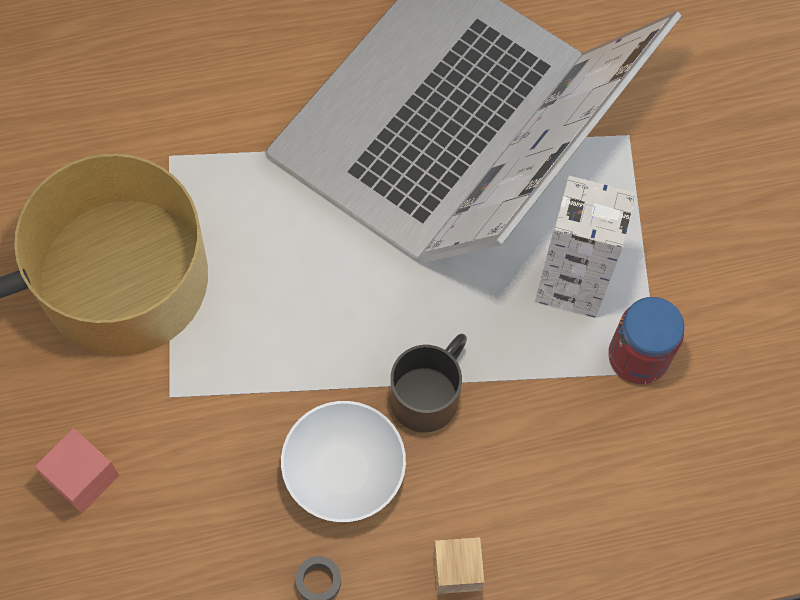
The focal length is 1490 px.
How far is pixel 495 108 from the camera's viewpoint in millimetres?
1793

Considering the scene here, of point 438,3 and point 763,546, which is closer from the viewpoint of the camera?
point 763,546

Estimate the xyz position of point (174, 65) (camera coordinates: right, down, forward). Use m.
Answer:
(-0.276, -0.287, 1.826)

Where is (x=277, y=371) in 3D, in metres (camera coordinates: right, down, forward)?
(-0.138, 0.081, 1.683)

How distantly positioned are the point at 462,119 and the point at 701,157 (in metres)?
0.291

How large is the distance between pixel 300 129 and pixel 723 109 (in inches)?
20.25

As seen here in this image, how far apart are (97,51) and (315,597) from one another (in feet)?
2.386

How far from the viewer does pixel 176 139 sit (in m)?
1.789

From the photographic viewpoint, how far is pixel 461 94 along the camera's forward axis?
70.85 inches

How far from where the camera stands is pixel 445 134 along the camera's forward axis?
1.780 m

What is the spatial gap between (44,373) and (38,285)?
0.100 m

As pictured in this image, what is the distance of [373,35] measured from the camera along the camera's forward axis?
72.00 inches

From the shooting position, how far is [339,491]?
163.2 cm

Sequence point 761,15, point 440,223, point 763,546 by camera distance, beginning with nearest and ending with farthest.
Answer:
point 763,546 → point 440,223 → point 761,15

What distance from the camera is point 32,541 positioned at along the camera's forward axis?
161.1cm

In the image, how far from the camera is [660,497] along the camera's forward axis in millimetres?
1638

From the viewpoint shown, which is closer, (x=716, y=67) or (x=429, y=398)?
(x=429, y=398)
